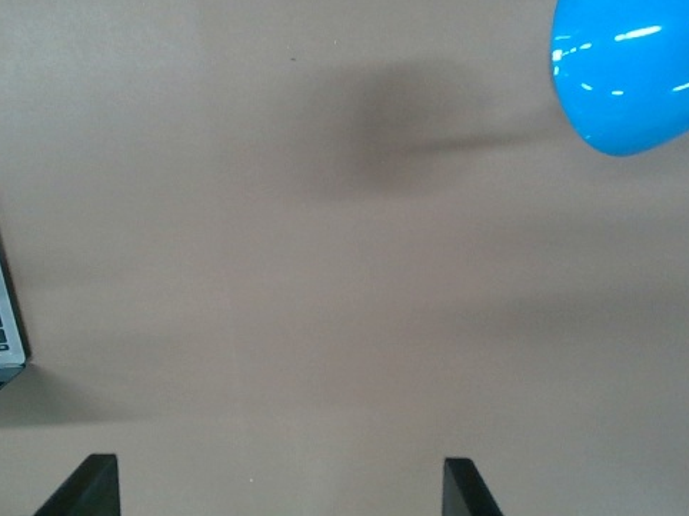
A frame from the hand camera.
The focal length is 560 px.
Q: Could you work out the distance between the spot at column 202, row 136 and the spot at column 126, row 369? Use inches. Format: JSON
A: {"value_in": 11}
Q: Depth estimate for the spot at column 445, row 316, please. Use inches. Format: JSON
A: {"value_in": 23}
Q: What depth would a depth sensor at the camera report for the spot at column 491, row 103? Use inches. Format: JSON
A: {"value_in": 21}
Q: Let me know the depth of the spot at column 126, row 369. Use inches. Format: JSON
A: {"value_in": 24}
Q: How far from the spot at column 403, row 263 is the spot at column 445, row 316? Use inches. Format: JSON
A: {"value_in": 3}
